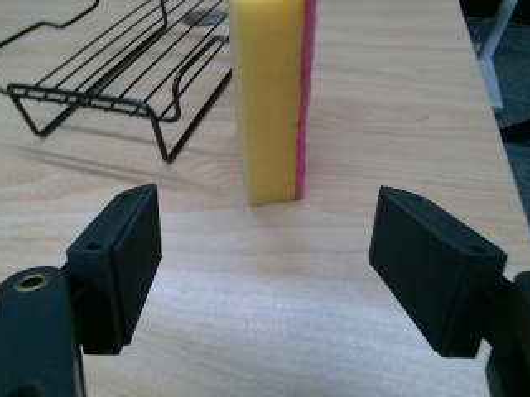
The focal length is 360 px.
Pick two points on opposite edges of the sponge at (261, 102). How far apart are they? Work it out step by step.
Physical span ≈ 3.1 cm
Opposite edges: (236, 102), (308, 102)
Span in the image = 308 − 236 = 72 px
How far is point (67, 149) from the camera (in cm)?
25.0
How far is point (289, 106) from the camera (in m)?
0.151
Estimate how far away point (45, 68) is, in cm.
33.9
